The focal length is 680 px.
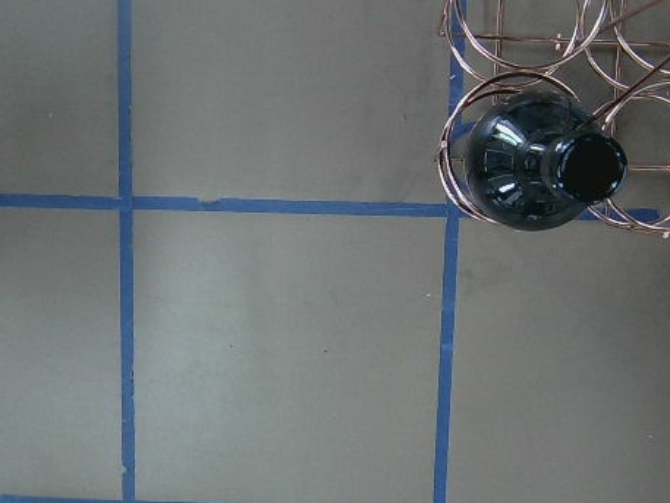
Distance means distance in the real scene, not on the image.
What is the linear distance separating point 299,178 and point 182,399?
19.5cm

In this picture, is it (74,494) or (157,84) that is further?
(74,494)

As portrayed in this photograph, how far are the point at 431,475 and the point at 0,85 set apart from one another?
1.438 ft

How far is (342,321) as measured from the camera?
51.7 centimetres

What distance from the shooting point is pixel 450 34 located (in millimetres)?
478

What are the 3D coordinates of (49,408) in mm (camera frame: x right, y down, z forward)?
(-223, 123, 545)

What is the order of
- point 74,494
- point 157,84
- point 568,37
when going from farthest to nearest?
point 74,494
point 157,84
point 568,37

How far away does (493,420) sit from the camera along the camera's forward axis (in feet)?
1.68

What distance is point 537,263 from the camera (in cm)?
49.9

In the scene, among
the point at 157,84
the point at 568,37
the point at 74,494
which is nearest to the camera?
the point at 568,37

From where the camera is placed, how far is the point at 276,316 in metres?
0.52

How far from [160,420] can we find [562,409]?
312 millimetres

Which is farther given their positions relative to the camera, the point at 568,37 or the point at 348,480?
the point at 348,480

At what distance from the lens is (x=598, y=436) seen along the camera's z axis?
50.5cm

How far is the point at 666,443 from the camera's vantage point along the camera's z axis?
0.50 metres

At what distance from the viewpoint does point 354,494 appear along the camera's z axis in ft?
1.73

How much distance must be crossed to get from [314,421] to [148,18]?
32.4 cm

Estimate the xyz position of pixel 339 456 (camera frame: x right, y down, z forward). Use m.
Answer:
(0.003, 0.161, 0.526)

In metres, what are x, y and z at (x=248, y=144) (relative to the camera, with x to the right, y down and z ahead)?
(-0.063, -0.079, 0.512)

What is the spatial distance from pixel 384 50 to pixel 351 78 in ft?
0.10

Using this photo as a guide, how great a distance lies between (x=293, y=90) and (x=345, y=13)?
6.6cm

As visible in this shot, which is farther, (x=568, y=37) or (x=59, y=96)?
(x=59, y=96)

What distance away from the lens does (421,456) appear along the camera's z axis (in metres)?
0.52
